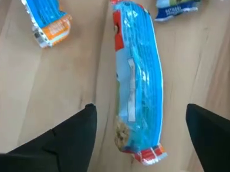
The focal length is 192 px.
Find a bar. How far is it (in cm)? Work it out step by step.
Pixel: (138, 83)
Opposite edges: (133, 2), (141, 161)
Apparent size = sqrt((141 - 133)^2 + (161 - 2)^2) = 159 px
Real size ≈ 12.0 cm
Distance = focal length * real size / apparent size = 192 * 12.0 / 159 = 14.5 cm
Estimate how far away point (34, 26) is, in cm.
15.4
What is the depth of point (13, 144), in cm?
15.3
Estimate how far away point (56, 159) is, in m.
0.056
